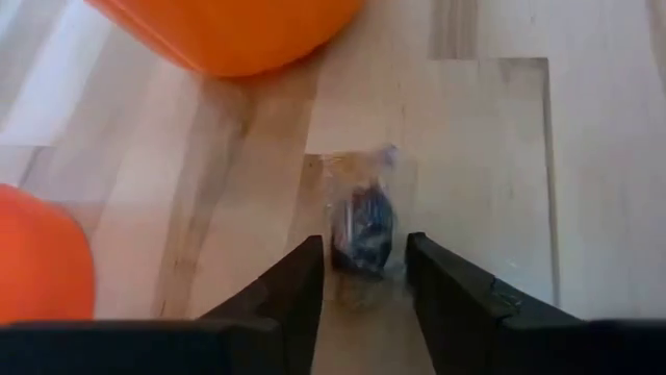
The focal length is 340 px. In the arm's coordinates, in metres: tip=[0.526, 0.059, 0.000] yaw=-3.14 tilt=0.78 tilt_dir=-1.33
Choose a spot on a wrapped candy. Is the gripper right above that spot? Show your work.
Wrapped candy: pixel (358, 259)
Going straight down, the gripper lands at: (367, 249)
Offset right in the picture ~ -0.002 m
Offset up in the picture ~ -0.004 m
Picture right, in the arm's axes = (cos(yaw), sin(yaw)) = (cos(-3.14), sin(-3.14)) = (-1.000, -0.002)
Picture up, in the arm's axes = (-sin(yaw), cos(yaw)) = (0.002, -1.000)
Move = offset right * picture right + offset up * picture up = -0.002 * (-1.000, -0.002) + (-0.004) * (0.002, -1.000) = (0.002, 0.004) m
New position = tip + move = (0.526, 0.059) + (0.002, 0.004) = (0.528, 0.063) m
Length of the move = sqrt(0.002**2 + 0.004**2) = 0.004 m
Lined up (within 0.02 m)? 0.004 < 0.02, so yes
